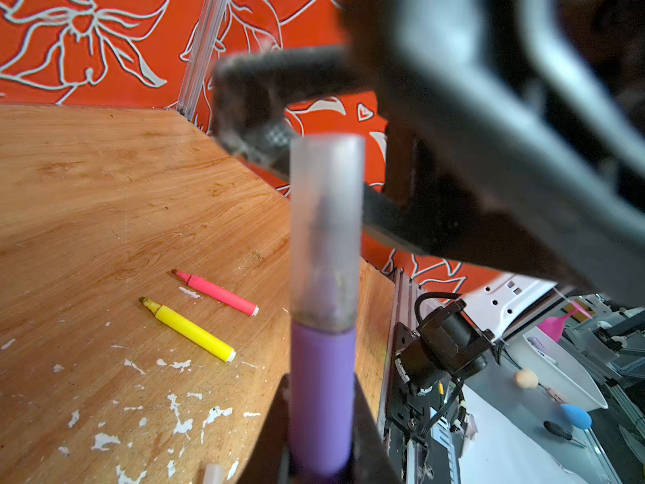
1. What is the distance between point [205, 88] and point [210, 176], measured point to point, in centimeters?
Approx. 31.9 centimeters
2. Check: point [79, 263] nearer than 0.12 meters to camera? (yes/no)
No
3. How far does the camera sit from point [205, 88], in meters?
Approx. 0.724 meters
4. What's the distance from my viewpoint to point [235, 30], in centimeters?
Approx. 65.3 centimeters
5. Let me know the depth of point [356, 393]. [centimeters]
Approx. 8.7 centimeters
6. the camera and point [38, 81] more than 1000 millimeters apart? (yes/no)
No
